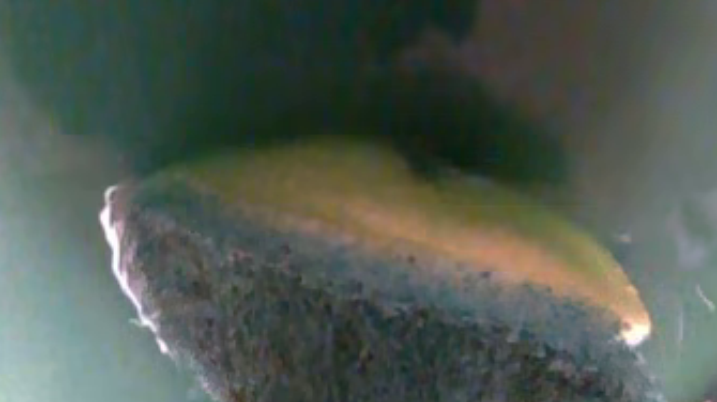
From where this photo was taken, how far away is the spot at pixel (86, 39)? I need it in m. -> About 0.07 meters.
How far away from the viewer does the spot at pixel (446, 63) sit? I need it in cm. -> Somewhere near 7 centimeters.
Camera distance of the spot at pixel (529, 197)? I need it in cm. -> Estimated at 8 centimeters.
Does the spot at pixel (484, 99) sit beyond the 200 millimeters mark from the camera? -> Nope.
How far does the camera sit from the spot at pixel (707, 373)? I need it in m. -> Somewhere near 0.11 meters.
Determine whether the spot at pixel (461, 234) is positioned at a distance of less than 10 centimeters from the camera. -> Yep.
